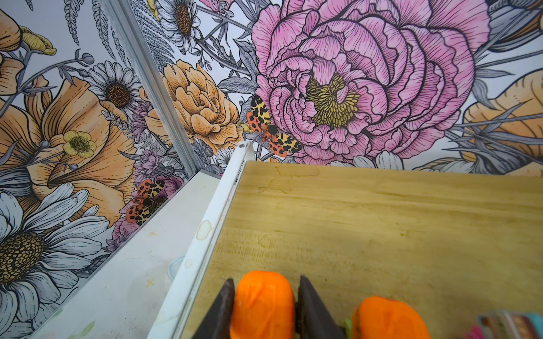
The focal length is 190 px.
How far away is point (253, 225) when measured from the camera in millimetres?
148

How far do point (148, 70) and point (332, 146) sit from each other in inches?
20.07

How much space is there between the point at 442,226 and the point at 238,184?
15.7 centimetres

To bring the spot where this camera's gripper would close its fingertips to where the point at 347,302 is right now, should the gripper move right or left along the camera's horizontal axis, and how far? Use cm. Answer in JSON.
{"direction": "right", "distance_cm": 4.7}

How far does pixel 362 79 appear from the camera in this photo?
300 mm

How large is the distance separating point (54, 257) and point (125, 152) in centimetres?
28.2

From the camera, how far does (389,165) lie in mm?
364

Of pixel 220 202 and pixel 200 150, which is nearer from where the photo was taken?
pixel 220 202

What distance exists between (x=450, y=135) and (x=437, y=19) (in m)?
0.150

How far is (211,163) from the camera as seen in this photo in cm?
70.6

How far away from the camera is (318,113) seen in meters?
0.371

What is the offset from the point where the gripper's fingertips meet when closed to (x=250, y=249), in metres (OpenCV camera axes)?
(-0.010, -0.004, 0.041)

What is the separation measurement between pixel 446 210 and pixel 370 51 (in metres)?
0.235

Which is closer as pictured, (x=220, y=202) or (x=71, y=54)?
(x=220, y=202)

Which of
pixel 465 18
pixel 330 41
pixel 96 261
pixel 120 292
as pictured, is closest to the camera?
pixel 465 18

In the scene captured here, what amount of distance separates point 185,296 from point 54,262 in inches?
24.05

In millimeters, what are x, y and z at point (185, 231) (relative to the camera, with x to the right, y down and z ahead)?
(-234, 142, 548)

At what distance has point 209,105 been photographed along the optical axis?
511mm

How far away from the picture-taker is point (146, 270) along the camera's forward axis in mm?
483

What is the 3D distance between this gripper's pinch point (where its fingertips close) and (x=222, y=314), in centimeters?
2.9

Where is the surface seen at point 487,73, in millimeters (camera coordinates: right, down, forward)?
(267, -120, 232)

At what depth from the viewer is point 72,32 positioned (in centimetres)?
38.6

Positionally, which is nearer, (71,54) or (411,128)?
(411,128)

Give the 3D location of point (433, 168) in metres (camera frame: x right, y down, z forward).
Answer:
(0.287, -0.018, 0.327)

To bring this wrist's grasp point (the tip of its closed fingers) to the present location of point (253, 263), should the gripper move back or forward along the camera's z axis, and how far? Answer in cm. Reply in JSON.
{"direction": "forward", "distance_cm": 3.4}

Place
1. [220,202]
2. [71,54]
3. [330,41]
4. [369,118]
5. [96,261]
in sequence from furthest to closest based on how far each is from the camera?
1. [96,261]
2. [71,54]
3. [369,118]
4. [330,41]
5. [220,202]

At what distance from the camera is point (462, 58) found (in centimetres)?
23.4
